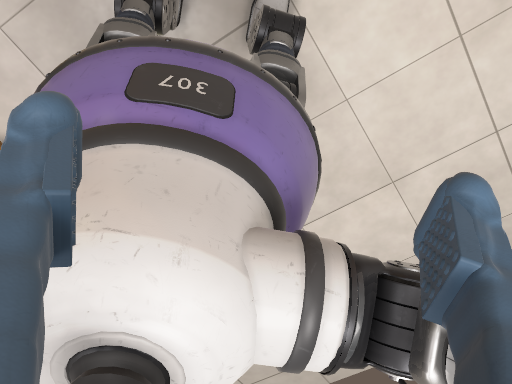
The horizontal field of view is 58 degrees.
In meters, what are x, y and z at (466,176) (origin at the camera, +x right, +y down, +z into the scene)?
(0.059, -0.004, 0.128)

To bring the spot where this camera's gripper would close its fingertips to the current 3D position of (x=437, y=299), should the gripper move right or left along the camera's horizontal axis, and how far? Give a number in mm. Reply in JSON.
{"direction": "right", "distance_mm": 42}

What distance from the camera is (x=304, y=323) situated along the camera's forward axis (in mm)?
375

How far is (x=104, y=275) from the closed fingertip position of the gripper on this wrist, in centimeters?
23.0

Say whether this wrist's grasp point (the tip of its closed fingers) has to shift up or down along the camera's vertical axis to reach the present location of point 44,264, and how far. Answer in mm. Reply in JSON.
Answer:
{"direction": "down", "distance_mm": 19}

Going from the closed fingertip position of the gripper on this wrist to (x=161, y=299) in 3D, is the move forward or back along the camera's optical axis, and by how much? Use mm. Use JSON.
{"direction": "forward", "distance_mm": 194}

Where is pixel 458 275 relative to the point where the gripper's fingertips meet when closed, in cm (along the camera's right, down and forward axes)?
(4.5, 2.5, -2.9)

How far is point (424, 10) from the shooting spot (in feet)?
4.861

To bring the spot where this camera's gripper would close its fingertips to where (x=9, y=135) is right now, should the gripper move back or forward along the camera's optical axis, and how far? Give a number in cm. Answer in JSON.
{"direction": "back", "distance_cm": 3.0}

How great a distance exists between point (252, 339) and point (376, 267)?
0.137 meters

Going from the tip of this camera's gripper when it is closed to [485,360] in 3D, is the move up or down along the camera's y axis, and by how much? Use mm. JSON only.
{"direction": "down", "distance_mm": 37}

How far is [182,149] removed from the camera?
0.442 metres

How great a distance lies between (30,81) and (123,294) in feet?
4.989

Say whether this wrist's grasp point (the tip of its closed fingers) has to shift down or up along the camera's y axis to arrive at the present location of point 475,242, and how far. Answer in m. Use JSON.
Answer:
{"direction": "down", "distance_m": 0.017}

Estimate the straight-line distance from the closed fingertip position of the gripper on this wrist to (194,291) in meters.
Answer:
0.224

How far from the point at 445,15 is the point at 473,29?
0.368 ft

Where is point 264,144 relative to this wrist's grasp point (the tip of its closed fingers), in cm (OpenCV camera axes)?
(0.8, -4.7, 36.9)

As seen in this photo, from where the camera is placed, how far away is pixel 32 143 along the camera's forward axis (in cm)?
10.4

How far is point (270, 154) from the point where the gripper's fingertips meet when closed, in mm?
373

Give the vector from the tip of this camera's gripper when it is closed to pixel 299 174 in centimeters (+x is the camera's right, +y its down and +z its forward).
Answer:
(5.0, -1.6, 41.6)
